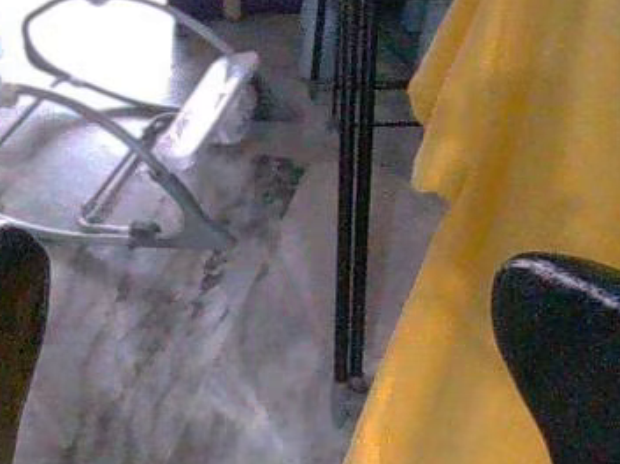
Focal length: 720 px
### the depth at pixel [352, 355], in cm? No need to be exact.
87

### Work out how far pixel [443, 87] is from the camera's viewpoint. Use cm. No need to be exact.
49

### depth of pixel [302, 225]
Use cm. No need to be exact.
119

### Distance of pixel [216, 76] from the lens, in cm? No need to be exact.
120

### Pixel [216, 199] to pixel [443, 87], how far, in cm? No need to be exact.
76

